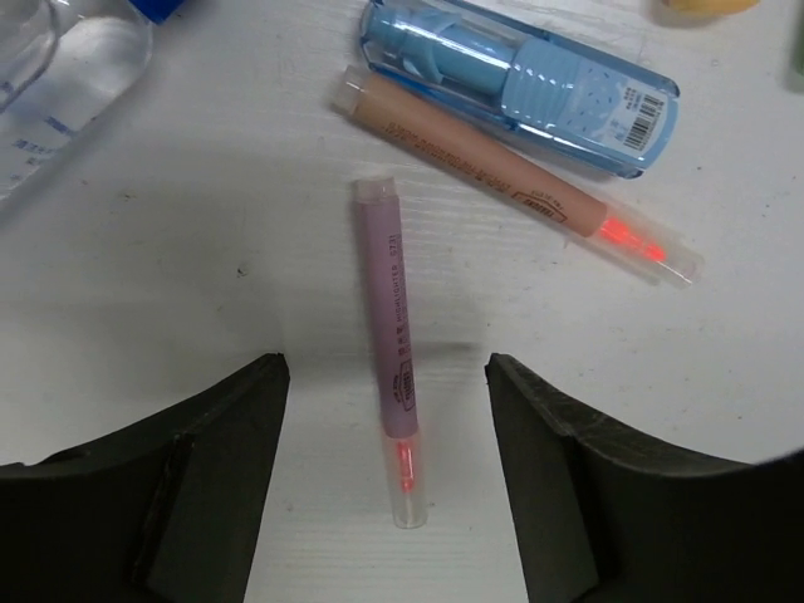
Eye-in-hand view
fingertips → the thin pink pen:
0.5 centimetres
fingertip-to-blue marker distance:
8.5 centimetres
